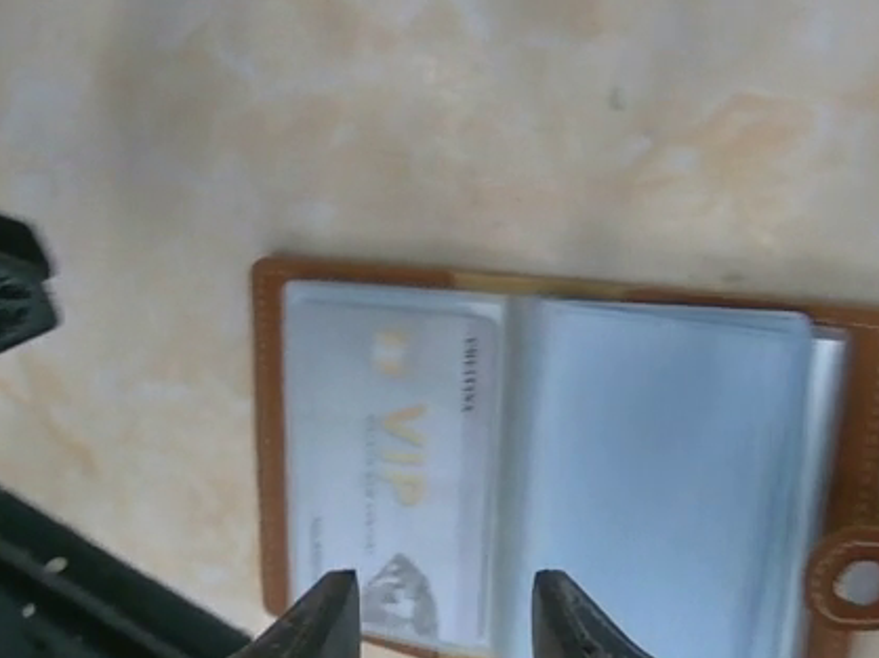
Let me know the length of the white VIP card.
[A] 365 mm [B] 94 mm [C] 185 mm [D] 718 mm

[B]

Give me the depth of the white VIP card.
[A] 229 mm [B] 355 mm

[A]

